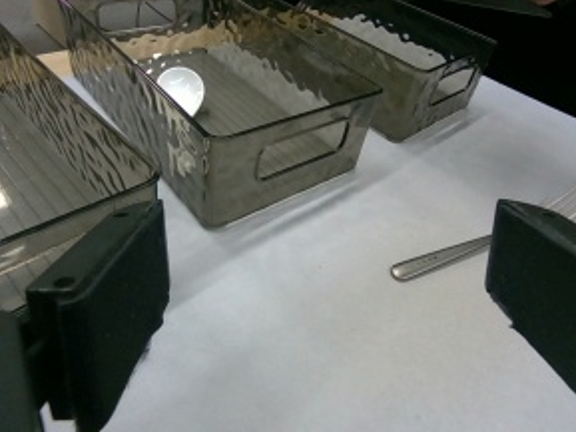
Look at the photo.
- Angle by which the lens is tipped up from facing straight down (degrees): 47°
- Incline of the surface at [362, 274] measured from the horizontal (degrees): 0°
